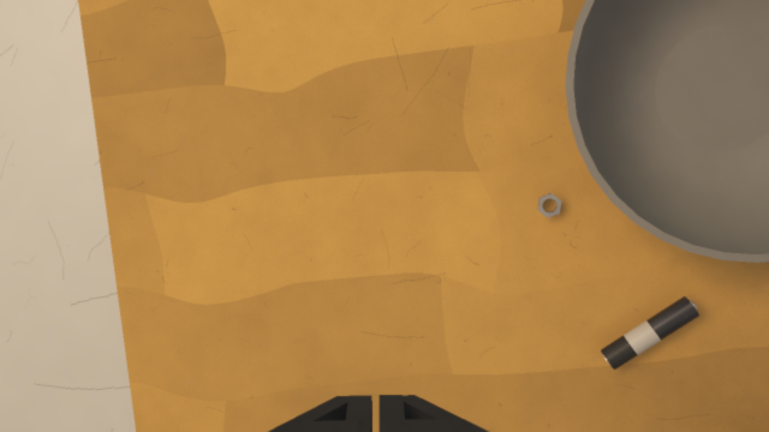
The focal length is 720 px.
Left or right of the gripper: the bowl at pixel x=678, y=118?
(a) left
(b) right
b
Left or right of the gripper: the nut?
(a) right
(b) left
a
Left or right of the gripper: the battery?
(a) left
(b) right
b
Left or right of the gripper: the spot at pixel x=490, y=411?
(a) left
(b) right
b
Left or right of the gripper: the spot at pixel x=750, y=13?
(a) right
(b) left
a
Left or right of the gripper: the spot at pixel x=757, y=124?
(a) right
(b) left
a
